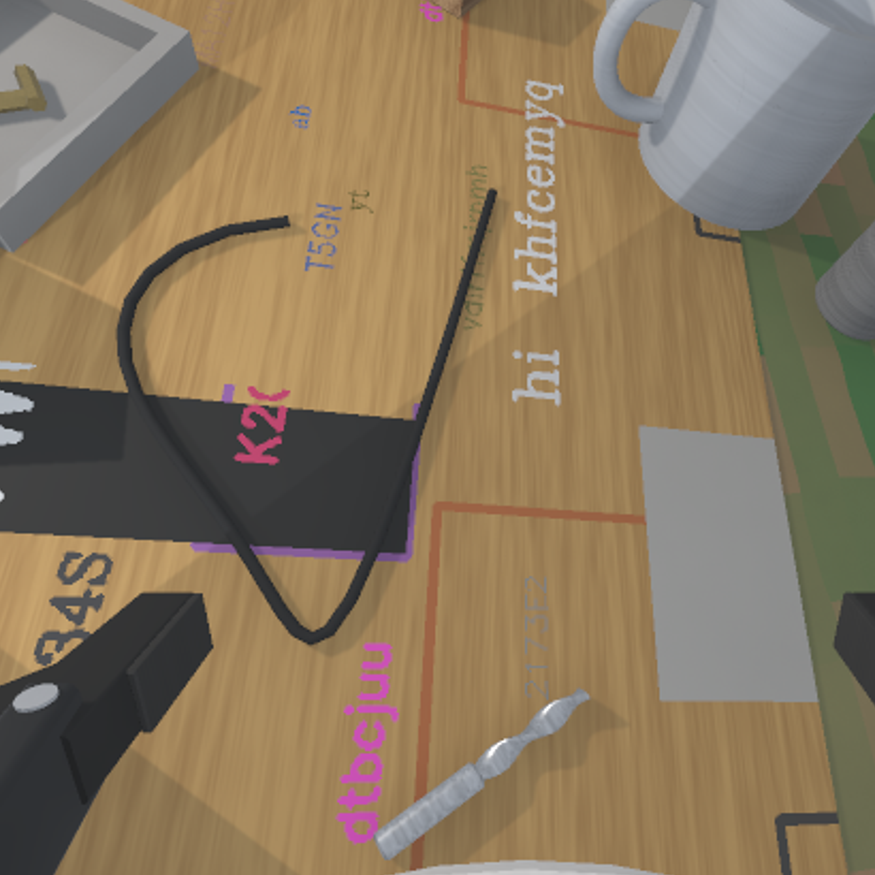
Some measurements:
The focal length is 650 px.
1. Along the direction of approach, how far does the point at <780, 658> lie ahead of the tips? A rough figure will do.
3 inches.
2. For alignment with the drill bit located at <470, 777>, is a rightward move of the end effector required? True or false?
False.
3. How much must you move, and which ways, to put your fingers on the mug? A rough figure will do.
Right 3 inches, up 4 inches and forward 7 inches.
